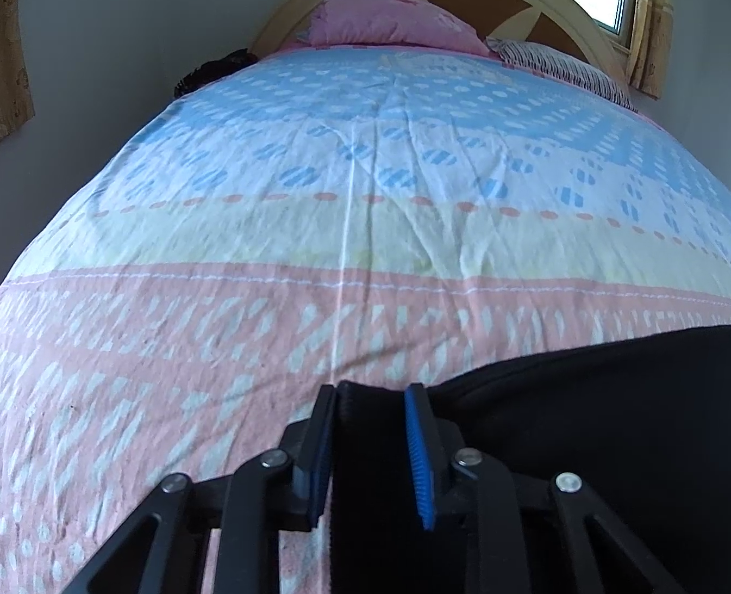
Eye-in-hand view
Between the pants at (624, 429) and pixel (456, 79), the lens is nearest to the pants at (624, 429).
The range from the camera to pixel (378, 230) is 18.4 cm.
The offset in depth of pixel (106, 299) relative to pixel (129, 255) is -2.4 cm.
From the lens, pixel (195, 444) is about 10.1 cm away.
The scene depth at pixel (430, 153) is 26.0 cm.
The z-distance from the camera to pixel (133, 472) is 8.9 cm.
